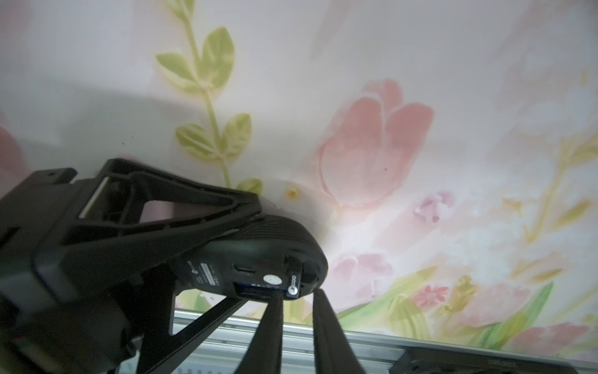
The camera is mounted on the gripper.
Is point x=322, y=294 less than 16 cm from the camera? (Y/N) Y
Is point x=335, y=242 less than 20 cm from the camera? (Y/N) Y
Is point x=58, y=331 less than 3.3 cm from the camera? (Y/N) N
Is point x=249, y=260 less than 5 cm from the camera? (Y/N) N
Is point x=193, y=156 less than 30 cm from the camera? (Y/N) Y
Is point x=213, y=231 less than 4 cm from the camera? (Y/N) N
